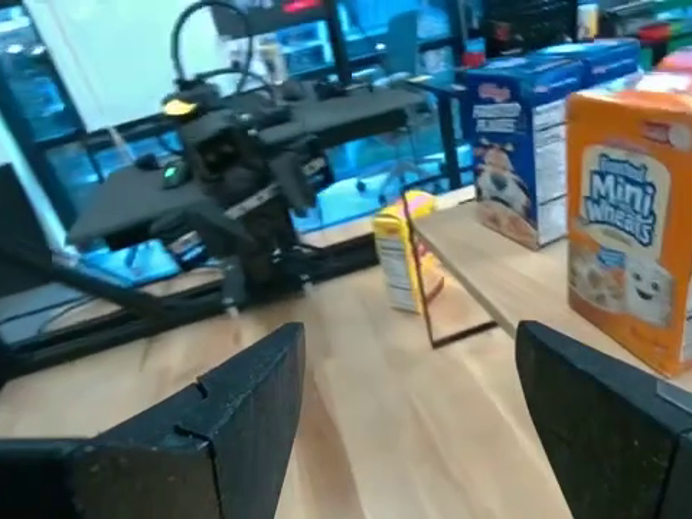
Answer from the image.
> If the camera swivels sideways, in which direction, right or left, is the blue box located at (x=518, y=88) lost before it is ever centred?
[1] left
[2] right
1
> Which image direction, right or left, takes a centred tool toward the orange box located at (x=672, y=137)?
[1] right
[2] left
1
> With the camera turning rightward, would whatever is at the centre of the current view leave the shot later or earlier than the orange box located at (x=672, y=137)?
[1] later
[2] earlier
2
